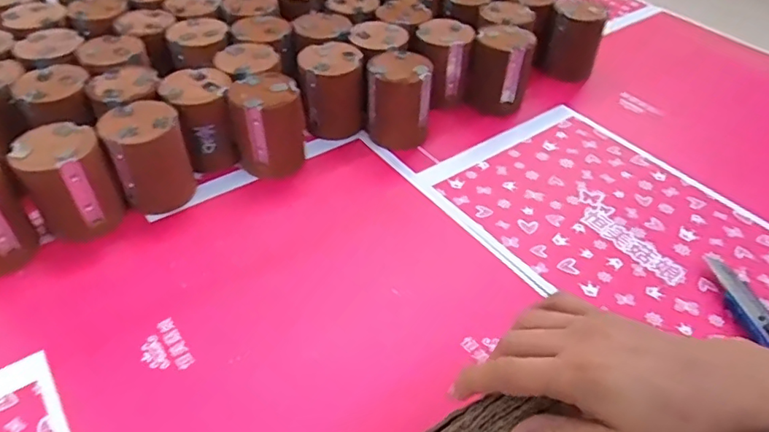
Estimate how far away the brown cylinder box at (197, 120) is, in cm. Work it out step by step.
Endpoints: (185, 69), (232, 166)
Physical span: about 13.1 cm
Apparent span = sqrt((232 - 185)^2 + (166 - 69)^2) = 108 px
Focal length: about 540 px
Distance from the camera = focal length * physical span / apparent span = 540 * 13.1 / 108 = 65.5 cm
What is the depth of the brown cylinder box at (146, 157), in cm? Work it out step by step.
Endpoints: (132, 102), (163, 212)
Physical span: about 12.6 cm
Apparent span = sqrt((163 - 132)^2 + (212 - 102)^2) = 114 px
Distance from the camera = focal length * physical span / apparent span = 540 * 12.6 / 114 = 59.7 cm
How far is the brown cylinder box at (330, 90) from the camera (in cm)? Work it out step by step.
Endpoints: (332, 41), (333, 140)
Physical span: about 12.8 cm
Apparent span = sqrt((333 - 332)^2 + (140 - 41)^2) = 99 px
Distance from the camera = focal length * physical span / apparent span = 540 * 12.8 / 99 = 69.8 cm
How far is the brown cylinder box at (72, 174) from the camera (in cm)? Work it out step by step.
Endpoints: (41, 126), (90, 239)
Physical span: about 12.9 cm
Apparent span = sqrt((90 - 41)^2 + (239 - 126)^2) = 123 px
Distance from the camera = focal length * physical span / apparent span = 540 * 12.9 / 123 = 56.6 cm
